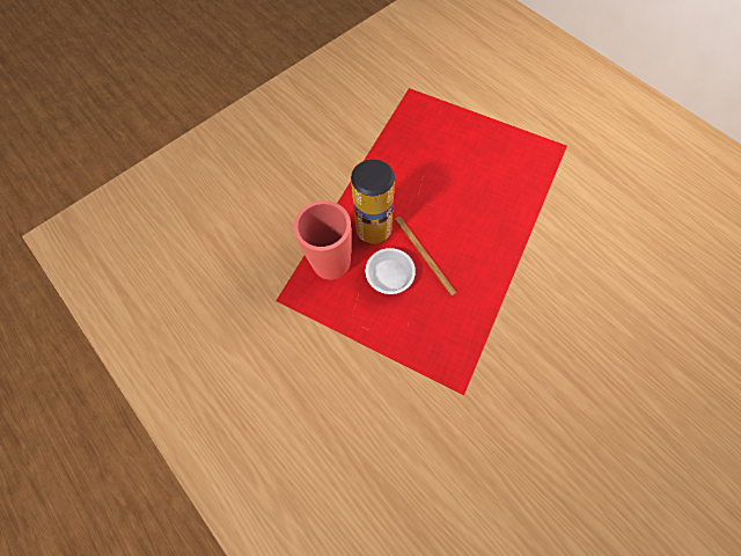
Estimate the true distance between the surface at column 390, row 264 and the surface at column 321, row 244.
103 millimeters
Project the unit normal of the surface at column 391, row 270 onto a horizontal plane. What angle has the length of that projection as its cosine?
90 degrees
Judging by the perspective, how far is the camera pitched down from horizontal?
68 degrees
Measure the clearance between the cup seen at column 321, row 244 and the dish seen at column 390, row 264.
24 millimeters
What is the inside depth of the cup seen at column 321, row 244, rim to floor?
104 millimeters
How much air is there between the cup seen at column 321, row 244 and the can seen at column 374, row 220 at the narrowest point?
20 millimeters
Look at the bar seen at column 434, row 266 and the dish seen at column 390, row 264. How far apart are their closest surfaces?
25 millimeters
